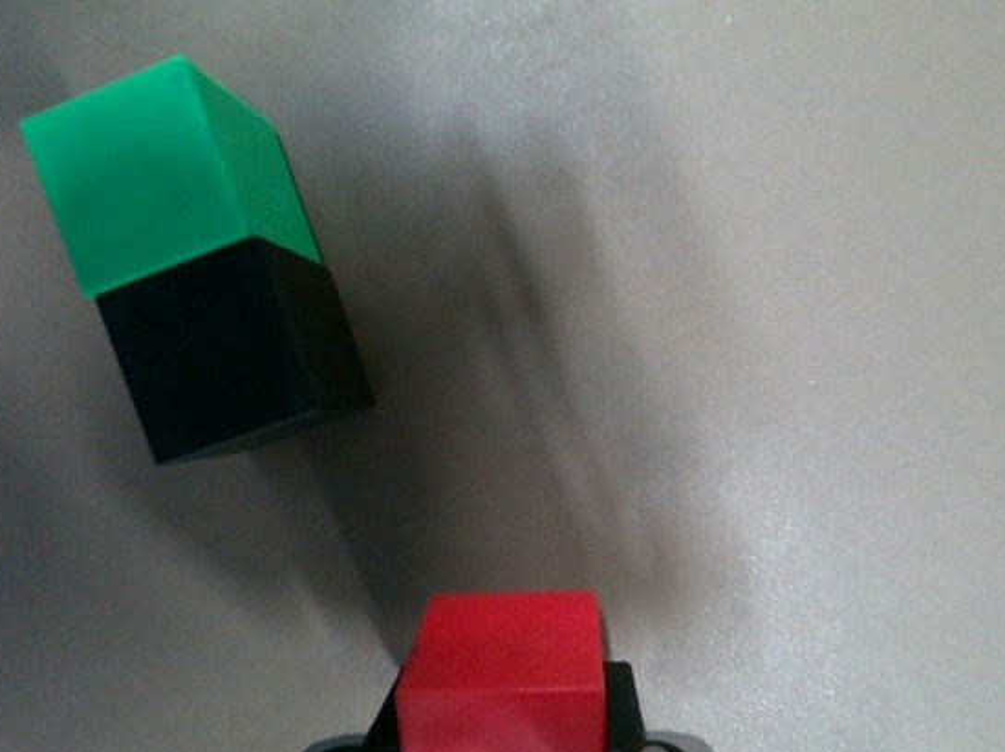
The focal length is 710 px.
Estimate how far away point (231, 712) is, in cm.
17.3
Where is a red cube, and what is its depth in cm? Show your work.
Position in the image: (504, 723)
Endpoints: (398, 727), (605, 721)
Apparent size = √((605 − 398)² + (727 − 721)²) = 207 px
Physical size ≈ 3.5 cm
Depth = focal length × physical size / apparent size = 710 × 3.5 / 207 = 12.0 cm
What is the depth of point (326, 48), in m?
0.159
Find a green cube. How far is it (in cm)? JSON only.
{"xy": [165, 169], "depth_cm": 12.8}
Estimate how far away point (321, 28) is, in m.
0.159
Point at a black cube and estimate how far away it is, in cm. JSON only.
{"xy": [233, 357], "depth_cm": 13.2}
